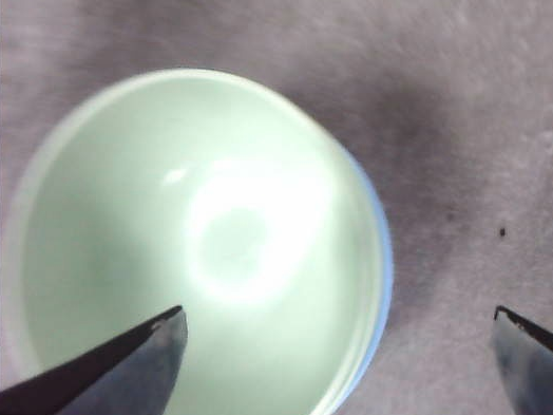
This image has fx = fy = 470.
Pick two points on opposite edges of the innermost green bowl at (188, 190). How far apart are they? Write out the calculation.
True size ≈ 15.0 cm
Edge pixels: (47, 141), (341, 397)
Size in pixels = √((341 - 47)² + (397 - 141)²) = 390 px
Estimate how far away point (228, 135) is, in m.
0.213
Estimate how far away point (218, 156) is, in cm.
22.6
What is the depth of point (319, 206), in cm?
22.1
